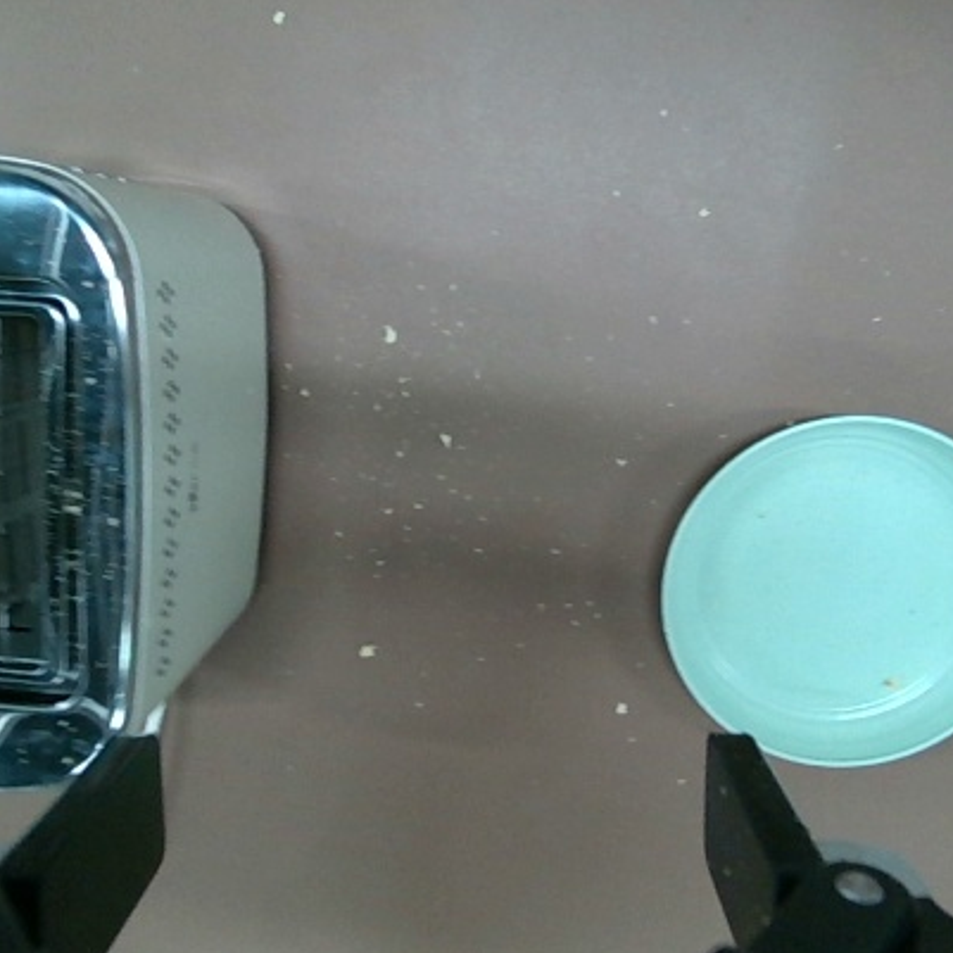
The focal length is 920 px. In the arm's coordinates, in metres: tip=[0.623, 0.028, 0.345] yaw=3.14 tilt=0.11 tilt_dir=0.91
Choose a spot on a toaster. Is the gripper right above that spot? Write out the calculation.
Toaster: at (1, 469)
Where the gripper would land: (520, 404)
Offset right in the image ≈ -0.208 m
Offset up in the image ≈ 0.002 m
Image right, in the arm's axes = (cos(yaw), sin(yaw)) = (cos(3.14), sin(3.14)) = (-1.000, 0.002)
Image up, in the arm's axes = (-sin(yaw), cos(yaw)) = (-0.002, -1.000)
Move = offset right × image right + offset up × image up = -0.208 × (-1.000, 0.002) + 0.002 × (-0.002, -1.000) = (0.208, -0.002) m
Goal = tip + move = (0.623, 0.028) + (0.208, -0.002) = (0.831, 0.026) m
Distance to move = √(0.208² + (-0.002)²) = 0.208 m
Lined up (within 0.02 m)? 0.208 ≥ 0.02, so no
